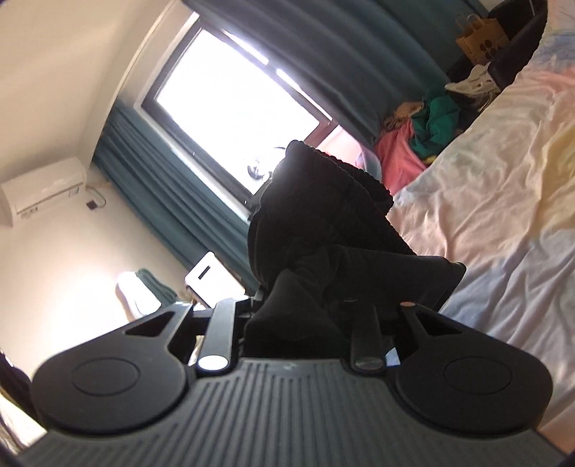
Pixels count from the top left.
Q: distance camera point (97, 190)
In metres, please.
A: 2.07 m
Q: In this picture, how far from the camera is point (165, 162) in metres?
A: 2.00 m
Q: Is point (379, 426) in front of point (73, 225), as seen from the camera?
A: yes
Q: What is the depth value of point (210, 199) in metres?
A: 2.02 m
Q: What's the camera depth reading for point (390, 102) in metres?
A: 1.43 m
Q: Let me know the depth of point (161, 121). In metres, please.
A: 2.05 m
Q: How far off is point (379, 426) from point (161, 121) in metres?
A: 2.52 m
